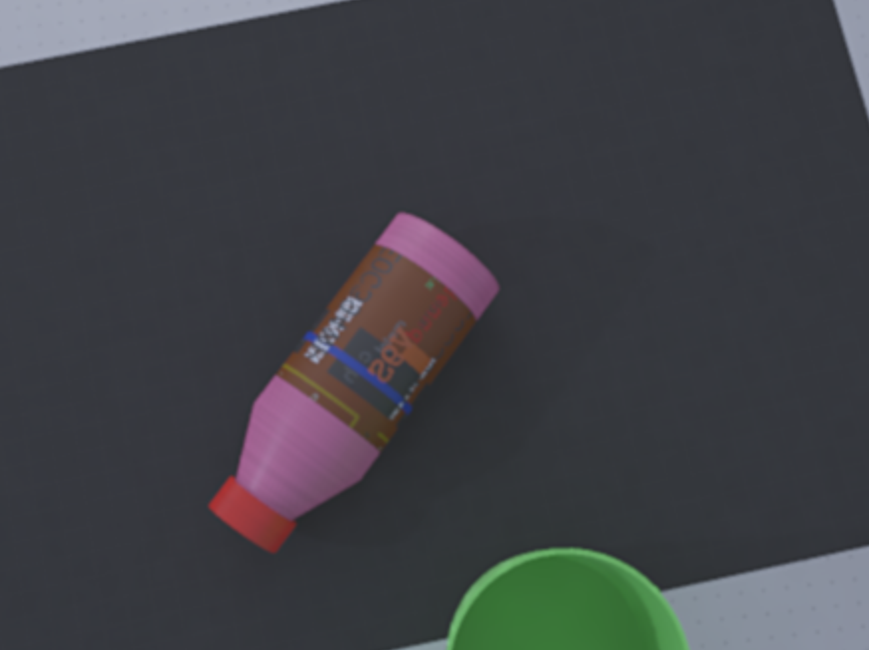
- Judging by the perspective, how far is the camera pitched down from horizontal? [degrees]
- 78°.
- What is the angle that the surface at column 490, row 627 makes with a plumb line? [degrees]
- 90°.
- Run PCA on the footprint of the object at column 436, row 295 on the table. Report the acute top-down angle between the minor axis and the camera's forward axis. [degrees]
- 54°.
